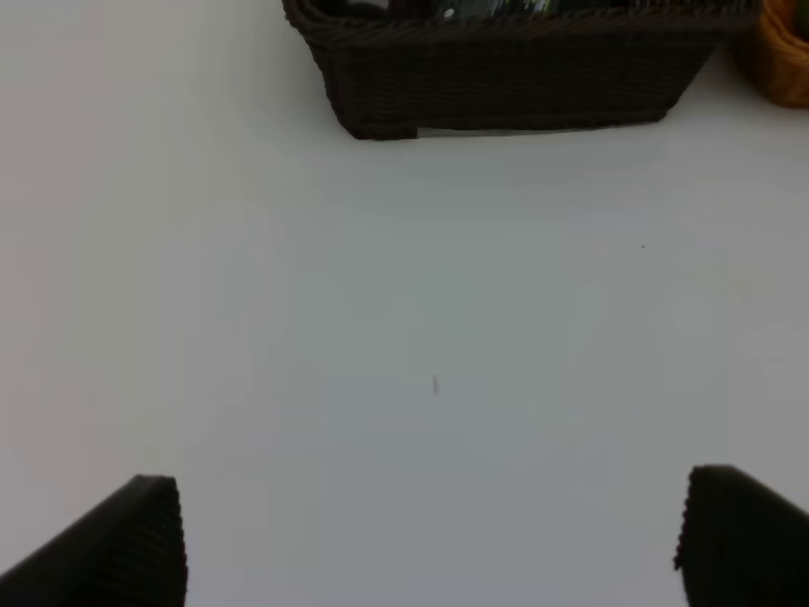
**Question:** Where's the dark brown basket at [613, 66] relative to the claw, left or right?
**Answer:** Right for the dark brown basket at [613, 66].

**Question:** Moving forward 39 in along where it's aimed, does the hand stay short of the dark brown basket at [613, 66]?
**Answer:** No

